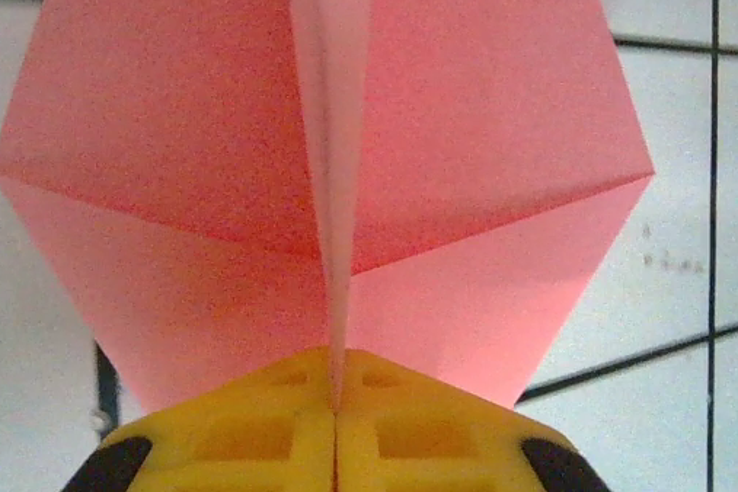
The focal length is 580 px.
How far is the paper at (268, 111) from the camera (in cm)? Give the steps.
Actual span ≈ 9.3 cm
Opposite edges: (9, 111), (633, 111)
Span in the image = 633 - 9 = 624 px
Distance from the camera = focal length × actual span / span in the image = 580 × 9.3 / 624 = 8.6 cm
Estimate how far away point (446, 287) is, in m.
0.09
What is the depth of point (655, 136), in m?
0.18
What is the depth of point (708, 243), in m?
0.20
